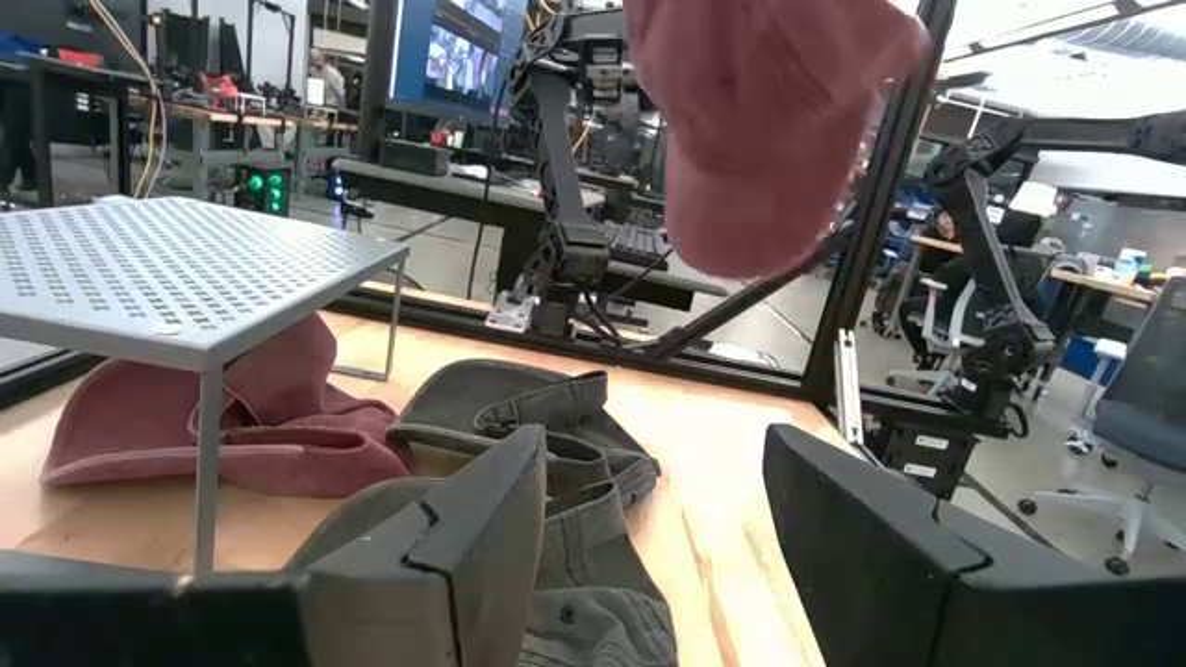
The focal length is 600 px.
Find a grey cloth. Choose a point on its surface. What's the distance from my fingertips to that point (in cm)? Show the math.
Where the fingertips would meet: pixel (653, 444), depth ≈ 11.0 cm
Grey cloth: pixel (484, 397), depth ≈ 52.2 cm
Ahead = object depth - fingertip depth = 52.2 - 11.0 = 41.2 cm
Right of the fingertips ≈ -10.8 cm
Down from the fingertips ≈ 3.1 cm
Straight-line distance = √(ahead² + right² + down²) = √(41.2² + (-10.8)² + 3.1²) = 42.7 cm
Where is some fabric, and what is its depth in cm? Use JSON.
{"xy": [302, 434], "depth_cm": 37.6}
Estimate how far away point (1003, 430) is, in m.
0.845
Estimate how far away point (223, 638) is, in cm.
3.7
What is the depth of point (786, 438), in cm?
9.8
